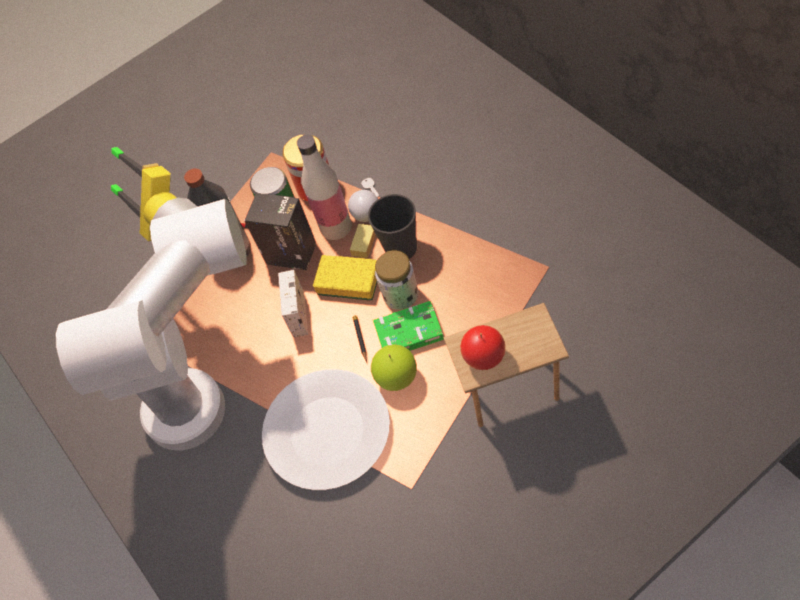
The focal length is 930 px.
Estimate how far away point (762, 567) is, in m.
1.865
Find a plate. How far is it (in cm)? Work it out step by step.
Pixel: (325, 429)
Edges: (280, 474), (371, 383)
Span in pixels = sqrt((371 - 280)^2 + (474 - 383)^2) = 129 px
Real span ≈ 20.1 cm
Depth = focal length * real span / span in pixels = 930 * 20.1 / 129 = 144.9 cm
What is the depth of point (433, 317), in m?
1.521
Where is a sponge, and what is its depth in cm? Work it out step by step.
Pixel: (346, 277)
Edges: (316, 274), (376, 280)
Span in pixels = sqrt((376 - 316)^2 + (280 - 274)^2) = 60 px
Real span ≈ 10.6 cm
Depth = focal length * real span / span in pixels = 930 * 10.6 / 60 = 164.3 cm
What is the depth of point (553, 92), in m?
1.764
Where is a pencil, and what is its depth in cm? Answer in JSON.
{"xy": [360, 337], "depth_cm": 153.5}
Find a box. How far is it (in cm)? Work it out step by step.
Pixel: (409, 327)
Edges: (379, 339), (437, 319)
Span in pixels = sqrt((437 - 379)^2 + (339 - 319)^2) = 61 px
Real span ≈ 10.0 cm
Depth = focal length * real span / span in pixels = 930 * 10.0 / 61 = 152.5 cm
